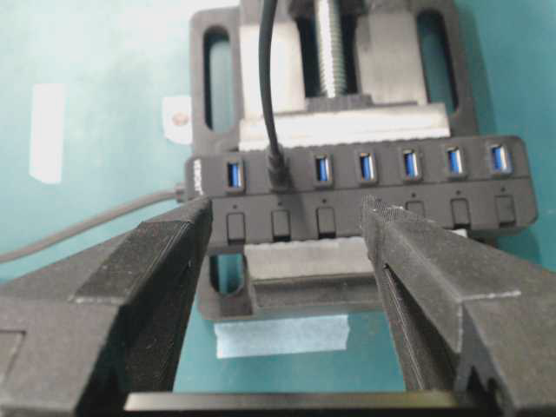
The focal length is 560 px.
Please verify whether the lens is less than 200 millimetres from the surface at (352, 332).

Nope.

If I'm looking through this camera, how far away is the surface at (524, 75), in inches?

Close to 13.2 inches.

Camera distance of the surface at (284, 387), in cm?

Maybe 29.3 centimetres.

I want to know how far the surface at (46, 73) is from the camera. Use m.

Somewhere near 0.348 metres.

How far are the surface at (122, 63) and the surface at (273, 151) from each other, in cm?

Looks like 16.2 centimetres.

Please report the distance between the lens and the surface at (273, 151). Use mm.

The camera is 234 millimetres from the surface at (273, 151).

